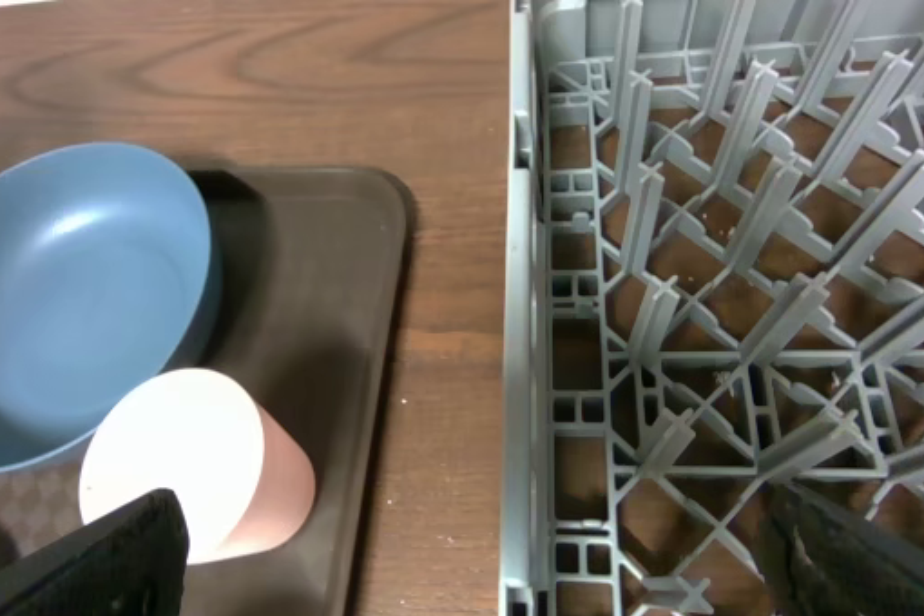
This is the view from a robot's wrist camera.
- By how much, and which way, is the cup at pixel (189, 441) off to the side of the gripper? Reply in plain English.
- 4.2 in left, roughly.
- how far do I still have to push forward to be even with the cup at pixel (189, 441)
Reply in plain English.
- Still 4.6 in.
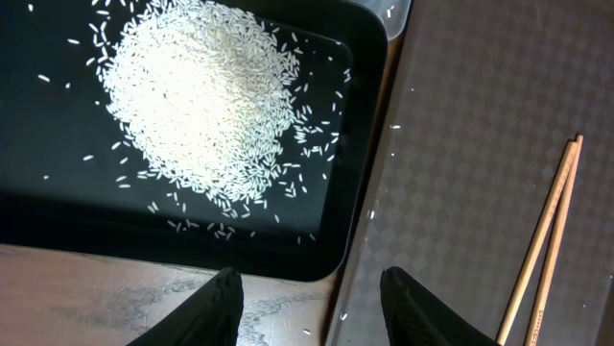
- By how much, and which way, is the black tray at pixel (69, 212) off to the side of the gripper? Reply in plain English.
- 6.5 in left, roughly.
- how far do I still have to push forward to be even with the black tray at pixel (69, 212)
Reply in plain English.
- Still 4.3 in.
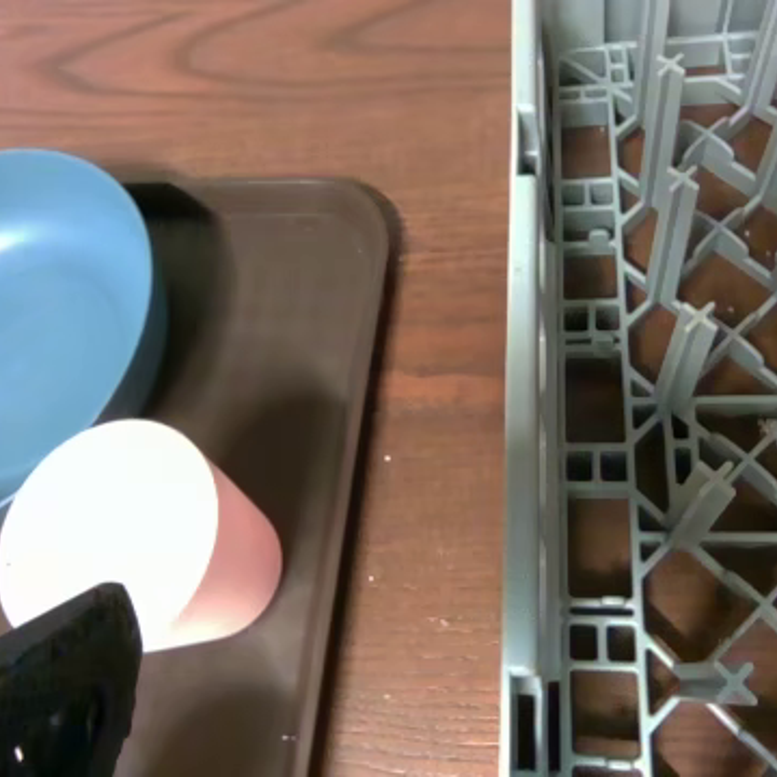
- By how much, and which way, is the small white cylindrical cup at pixel (130, 516) off to the side of the gripper? Reply in plain English.
- 4.3 in left, roughly.
- how far do I still have to push forward to be even with the small white cylindrical cup at pixel (130, 516)
Reply in plain English.
- Still 4.5 in.
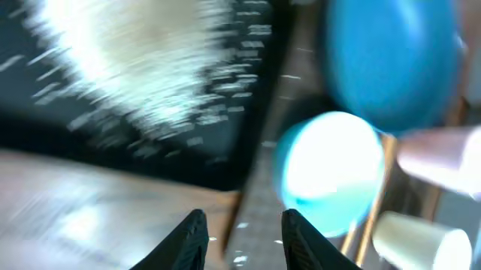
- By how much, and which way, is the light blue bowl at pixel (334, 211) off to the side of the gripper? Reply in plain English.
- 3.9 in right, roughly.
- how far do I still have to push forward to be even with the cup at pixel (419, 244)
Reply in plain English.
- Still 5.0 in.
